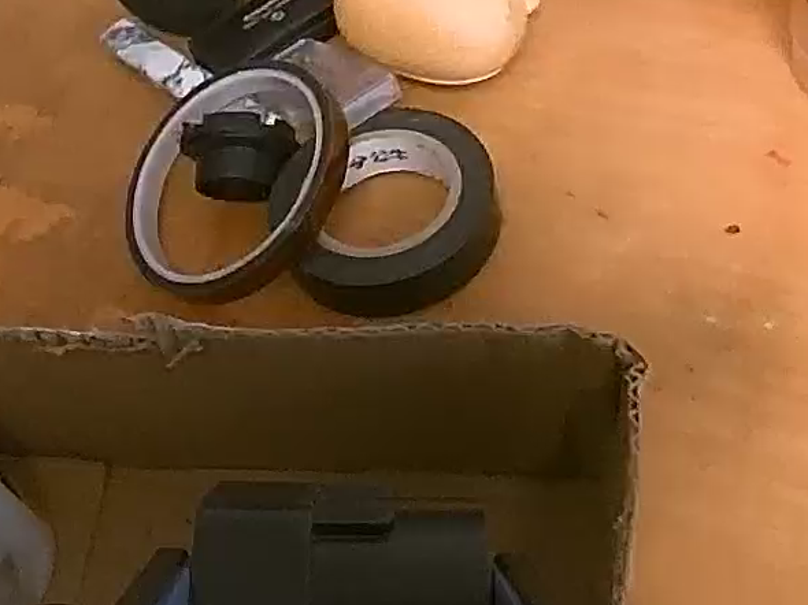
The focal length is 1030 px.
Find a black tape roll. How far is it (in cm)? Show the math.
Location: (284, 92)
Edge pixels: (176, 296), (294, 67)
Apparent span = sqrt((294 - 176)**2 + (296 - 67)**2) = 258 px
True span ~ 8.6 cm
Depth = focal length * true span / apparent span = 1030 * 8.6 / 258 = 34.3 cm
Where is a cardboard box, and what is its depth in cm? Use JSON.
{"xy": [108, 431], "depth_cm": 28.9}
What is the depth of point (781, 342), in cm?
28.3
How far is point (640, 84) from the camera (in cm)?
34.8
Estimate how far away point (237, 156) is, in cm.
33.8
